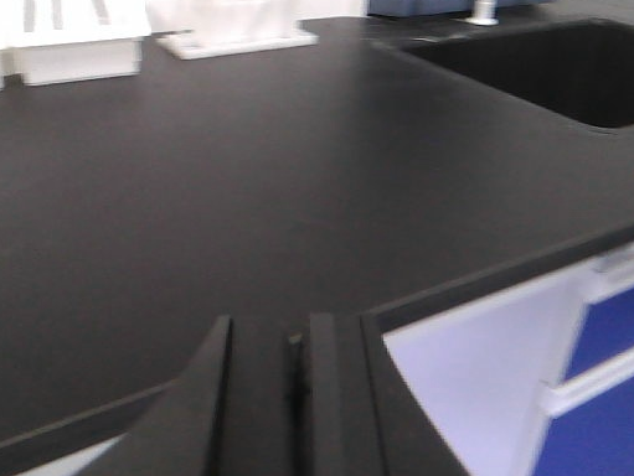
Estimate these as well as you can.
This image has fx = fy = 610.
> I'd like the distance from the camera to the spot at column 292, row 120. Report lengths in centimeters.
~66.0 cm.
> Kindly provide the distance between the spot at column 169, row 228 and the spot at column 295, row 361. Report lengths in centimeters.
~36.7 cm.
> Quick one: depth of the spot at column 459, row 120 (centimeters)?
~67.4 cm.
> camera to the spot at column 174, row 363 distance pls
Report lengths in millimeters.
~336 mm.
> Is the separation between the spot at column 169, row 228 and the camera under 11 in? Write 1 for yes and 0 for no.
0
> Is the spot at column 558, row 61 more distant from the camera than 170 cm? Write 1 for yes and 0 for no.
0
